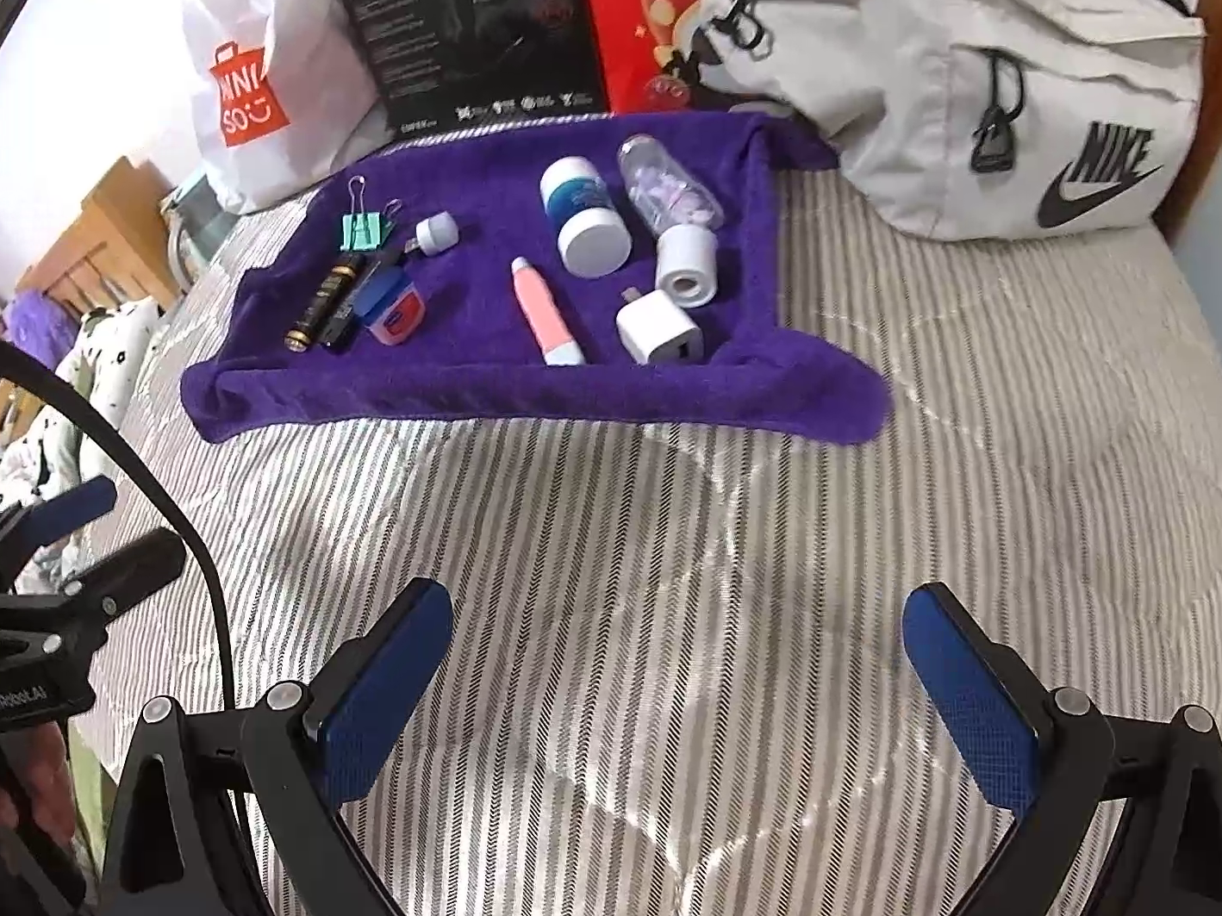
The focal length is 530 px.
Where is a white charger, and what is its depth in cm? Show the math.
Pixel: (656, 328)
Edges: (617, 326), (696, 326)
Size in pixels = 696 - 617 = 79 px
True size ≈ 3.4 cm
Distance = focal length · true size / size in pixels = 530 · 3.4 / 79 = 22.8 cm
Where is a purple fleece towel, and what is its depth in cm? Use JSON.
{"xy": [321, 387], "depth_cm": 22.3}
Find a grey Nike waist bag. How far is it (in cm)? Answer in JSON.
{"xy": [991, 91], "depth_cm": 18.5}
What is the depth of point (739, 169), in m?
0.29
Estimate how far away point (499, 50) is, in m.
0.32
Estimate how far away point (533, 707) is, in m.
0.18
